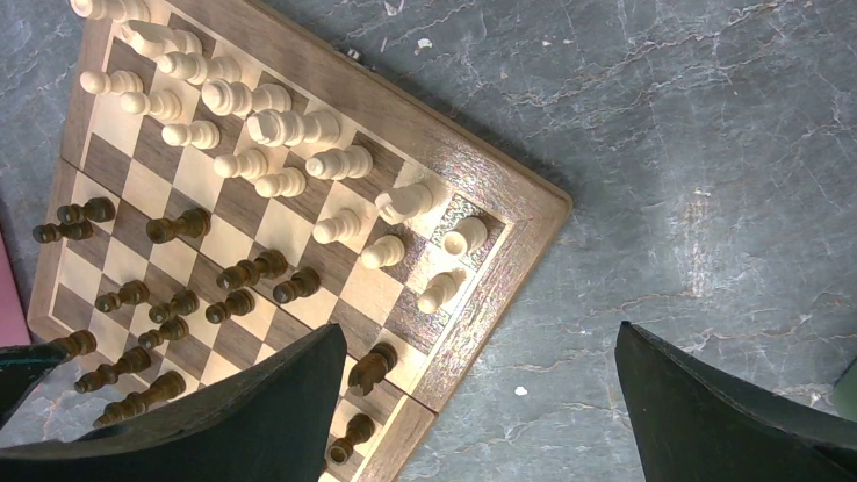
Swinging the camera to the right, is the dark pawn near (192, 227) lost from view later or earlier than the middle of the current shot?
earlier
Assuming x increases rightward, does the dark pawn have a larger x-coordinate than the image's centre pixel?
no
